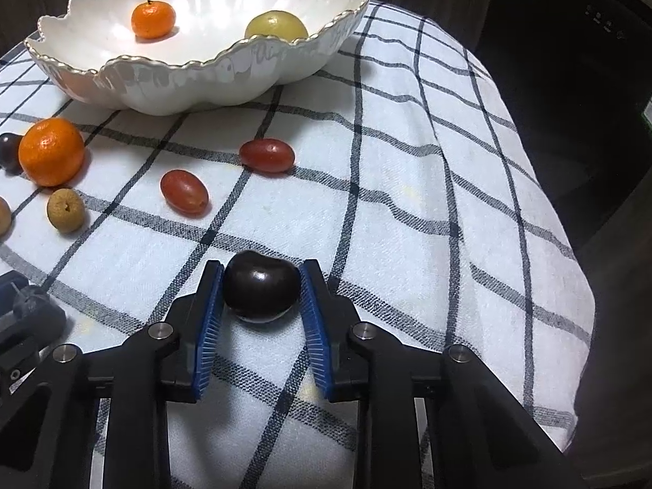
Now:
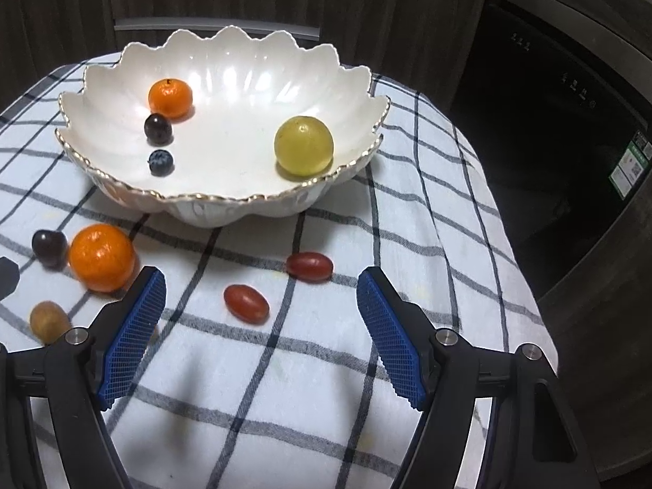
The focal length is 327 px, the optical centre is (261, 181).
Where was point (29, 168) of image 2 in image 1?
[16, 95]
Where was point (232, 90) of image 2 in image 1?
[220, 11]
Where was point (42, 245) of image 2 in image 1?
[4, 149]
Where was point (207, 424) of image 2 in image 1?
[112, 329]
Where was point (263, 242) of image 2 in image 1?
[223, 136]
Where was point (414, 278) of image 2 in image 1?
[401, 178]
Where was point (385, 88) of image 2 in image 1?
[388, 11]
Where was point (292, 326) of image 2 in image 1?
[236, 222]
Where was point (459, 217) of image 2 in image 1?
[465, 123]
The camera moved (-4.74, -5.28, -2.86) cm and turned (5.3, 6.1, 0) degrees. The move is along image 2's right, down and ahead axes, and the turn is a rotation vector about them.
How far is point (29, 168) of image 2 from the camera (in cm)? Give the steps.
In image 1: (16, 95)
Lens distortion: too large to triangulate
Depth ≈ 26.5 cm
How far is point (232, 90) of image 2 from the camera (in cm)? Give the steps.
In image 1: (220, 11)
Lens distortion: too large to triangulate
Depth ≈ 36.3 cm
